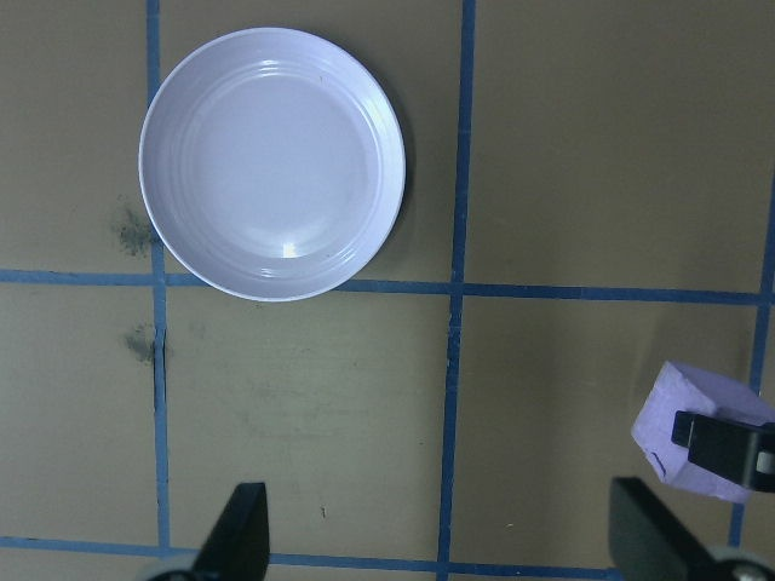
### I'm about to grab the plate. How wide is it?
~19.8 centimetres.

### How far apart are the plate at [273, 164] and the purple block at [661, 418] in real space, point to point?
~33.5 centimetres.

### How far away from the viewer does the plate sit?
~43.3 centimetres.

